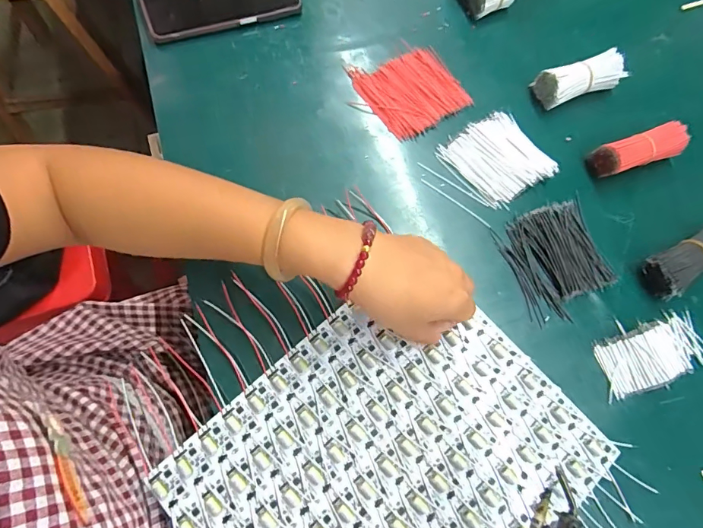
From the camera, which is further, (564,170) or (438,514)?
(564,170)

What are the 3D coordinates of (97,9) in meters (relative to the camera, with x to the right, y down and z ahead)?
(-0.679, -0.680, 1.136)

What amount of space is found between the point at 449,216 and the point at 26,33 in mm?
1387

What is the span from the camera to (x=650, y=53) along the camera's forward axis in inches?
18.93

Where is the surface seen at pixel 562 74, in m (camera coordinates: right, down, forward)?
(0.215, -0.192, 0.434)

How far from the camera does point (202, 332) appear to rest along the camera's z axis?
14.03 inches

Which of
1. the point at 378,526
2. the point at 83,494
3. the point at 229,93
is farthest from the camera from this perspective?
the point at 229,93

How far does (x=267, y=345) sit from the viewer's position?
359 mm

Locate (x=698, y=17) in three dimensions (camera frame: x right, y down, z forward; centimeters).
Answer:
(40.3, -28.5, 49.3)

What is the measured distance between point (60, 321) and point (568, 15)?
659 millimetres

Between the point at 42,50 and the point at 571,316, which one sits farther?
the point at 42,50

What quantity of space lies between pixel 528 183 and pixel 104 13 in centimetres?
125.7

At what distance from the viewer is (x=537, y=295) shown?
0.39 m

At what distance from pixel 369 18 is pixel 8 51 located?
1.25 meters

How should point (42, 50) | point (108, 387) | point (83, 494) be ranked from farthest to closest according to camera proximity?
1. point (42, 50)
2. point (108, 387)
3. point (83, 494)

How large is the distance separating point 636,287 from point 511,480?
215 millimetres

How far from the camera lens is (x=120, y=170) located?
297mm

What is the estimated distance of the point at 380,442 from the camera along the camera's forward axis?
1.120ft

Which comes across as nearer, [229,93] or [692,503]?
[692,503]

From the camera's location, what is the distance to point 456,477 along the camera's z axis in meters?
0.34

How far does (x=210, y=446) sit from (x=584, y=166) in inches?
17.21

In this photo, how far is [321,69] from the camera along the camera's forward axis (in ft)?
1.50

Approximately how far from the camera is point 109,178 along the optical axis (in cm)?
29.0
